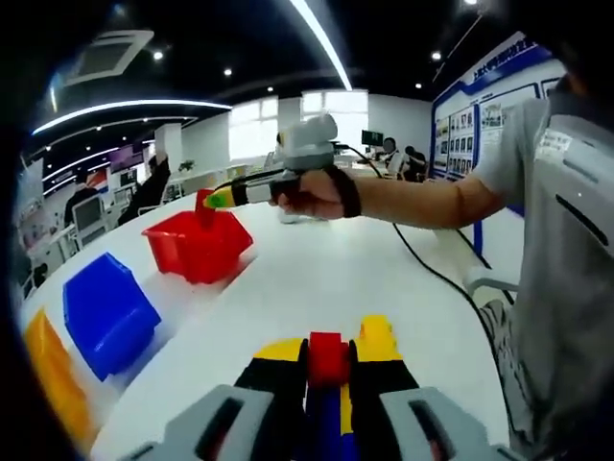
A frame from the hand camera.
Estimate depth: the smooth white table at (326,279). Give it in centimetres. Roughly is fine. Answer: 28 centimetres.
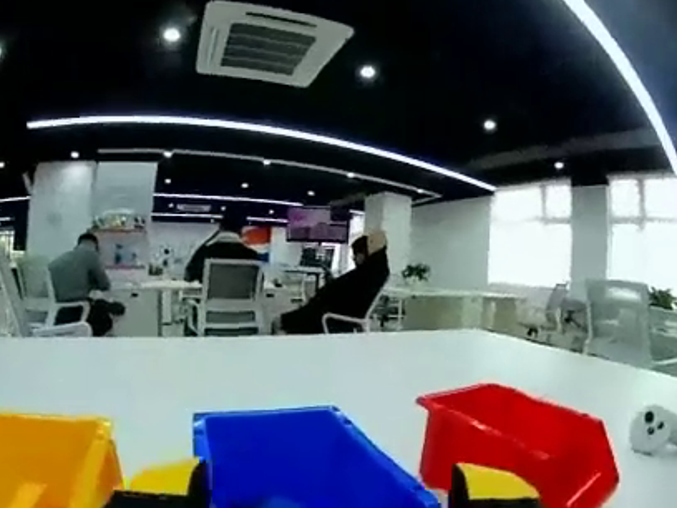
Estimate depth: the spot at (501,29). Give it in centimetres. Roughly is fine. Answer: 183 centimetres.
